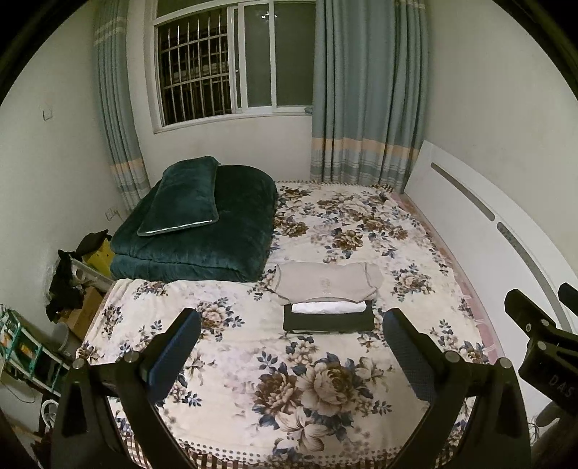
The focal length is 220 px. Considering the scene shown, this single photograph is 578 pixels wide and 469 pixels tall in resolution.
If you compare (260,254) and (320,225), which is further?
(320,225)

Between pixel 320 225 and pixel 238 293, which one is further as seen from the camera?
pixel 320 225

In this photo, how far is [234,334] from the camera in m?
0.679

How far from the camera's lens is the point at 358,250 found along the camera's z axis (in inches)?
38.90

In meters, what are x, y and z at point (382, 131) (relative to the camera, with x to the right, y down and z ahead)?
(0.661, -0.809, 1.348)

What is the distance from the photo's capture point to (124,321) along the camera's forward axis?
66.8 centimetres

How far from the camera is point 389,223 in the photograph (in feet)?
3.760

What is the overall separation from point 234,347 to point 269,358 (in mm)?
116

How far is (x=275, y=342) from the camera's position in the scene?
0.668 m

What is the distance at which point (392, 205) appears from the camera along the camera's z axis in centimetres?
129.2

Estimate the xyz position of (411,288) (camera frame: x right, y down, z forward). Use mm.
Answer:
(499, 186, 809)

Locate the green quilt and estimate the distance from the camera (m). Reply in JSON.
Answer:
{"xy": [202, 238], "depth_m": 0.847}

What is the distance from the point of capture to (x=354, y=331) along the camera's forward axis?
688 mm

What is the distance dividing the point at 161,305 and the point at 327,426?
730mm

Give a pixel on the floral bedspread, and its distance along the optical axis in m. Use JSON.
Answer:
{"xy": [289, 379], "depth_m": 0.570}

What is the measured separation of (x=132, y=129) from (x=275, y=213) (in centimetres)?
147.4

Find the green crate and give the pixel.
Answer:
(18, 346)

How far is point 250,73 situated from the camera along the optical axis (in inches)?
50.31

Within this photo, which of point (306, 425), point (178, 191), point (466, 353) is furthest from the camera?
point (178, 191)

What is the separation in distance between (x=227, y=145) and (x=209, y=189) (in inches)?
28.14
